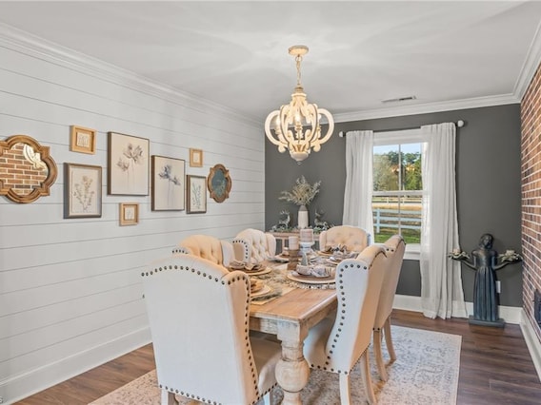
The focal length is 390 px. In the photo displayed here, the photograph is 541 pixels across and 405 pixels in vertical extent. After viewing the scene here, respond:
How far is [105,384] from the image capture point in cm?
291

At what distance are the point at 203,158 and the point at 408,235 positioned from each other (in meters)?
2.75

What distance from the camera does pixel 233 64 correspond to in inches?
129

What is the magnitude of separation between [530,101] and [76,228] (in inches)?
164

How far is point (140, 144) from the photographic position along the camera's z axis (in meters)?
3.67

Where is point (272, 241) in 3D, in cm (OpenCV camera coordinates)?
(2, 39, 397)

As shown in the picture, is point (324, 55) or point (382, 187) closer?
point (324, 55)

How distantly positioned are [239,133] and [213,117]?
599 millimetres

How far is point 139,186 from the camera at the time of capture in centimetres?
365

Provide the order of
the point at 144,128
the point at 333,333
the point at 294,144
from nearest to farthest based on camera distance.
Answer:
the point at 333,333 < the point at 294,144 < the point at 144,128

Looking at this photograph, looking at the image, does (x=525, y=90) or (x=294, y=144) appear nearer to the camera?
(x=294, y=144)

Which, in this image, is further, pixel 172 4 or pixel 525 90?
pixel 525 90

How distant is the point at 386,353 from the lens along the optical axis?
3454 millimetres

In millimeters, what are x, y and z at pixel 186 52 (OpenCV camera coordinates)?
(-660, -1173, 3054)

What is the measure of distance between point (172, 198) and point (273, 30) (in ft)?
6.81

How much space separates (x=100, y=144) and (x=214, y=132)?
5.45ft

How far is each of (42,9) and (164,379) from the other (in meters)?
2.28

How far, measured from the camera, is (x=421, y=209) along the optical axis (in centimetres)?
489

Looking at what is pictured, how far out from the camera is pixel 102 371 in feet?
10.3

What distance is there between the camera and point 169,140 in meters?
4.03

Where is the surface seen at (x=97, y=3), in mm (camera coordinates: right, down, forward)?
(-1019, -1175, 2295)

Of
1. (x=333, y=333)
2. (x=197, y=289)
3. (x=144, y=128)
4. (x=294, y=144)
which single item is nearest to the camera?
(x=197, y=289)

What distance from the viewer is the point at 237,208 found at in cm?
520
